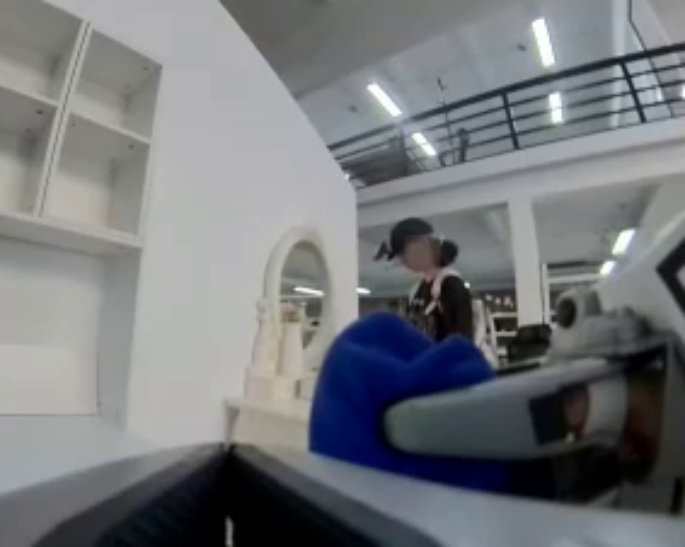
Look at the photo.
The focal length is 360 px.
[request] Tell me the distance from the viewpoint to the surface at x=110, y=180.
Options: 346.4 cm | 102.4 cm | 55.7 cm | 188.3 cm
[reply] 102.4 cm
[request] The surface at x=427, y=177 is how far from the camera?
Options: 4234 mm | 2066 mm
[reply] 4234 mm
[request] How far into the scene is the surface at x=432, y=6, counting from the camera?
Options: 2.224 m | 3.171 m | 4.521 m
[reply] 4.521 m
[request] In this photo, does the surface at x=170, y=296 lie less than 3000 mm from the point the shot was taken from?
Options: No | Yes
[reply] Yes
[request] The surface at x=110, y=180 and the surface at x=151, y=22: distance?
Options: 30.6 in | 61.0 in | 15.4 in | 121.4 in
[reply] 30.6 in
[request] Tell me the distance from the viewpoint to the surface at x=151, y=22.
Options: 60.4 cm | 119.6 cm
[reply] 119.6 cm
